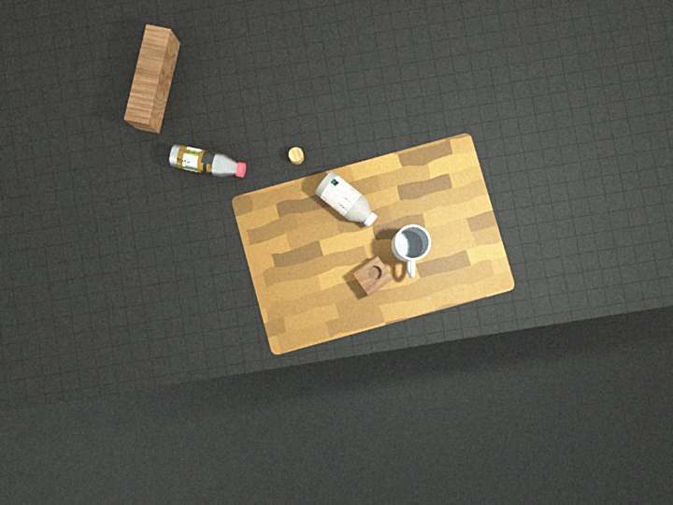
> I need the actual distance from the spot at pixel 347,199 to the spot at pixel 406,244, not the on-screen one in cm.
~16.5 cm
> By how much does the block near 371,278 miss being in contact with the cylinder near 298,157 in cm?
~26.4 cm
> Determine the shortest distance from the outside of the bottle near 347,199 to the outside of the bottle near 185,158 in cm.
~16.1 cm
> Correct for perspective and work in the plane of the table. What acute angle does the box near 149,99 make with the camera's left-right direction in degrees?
~78°
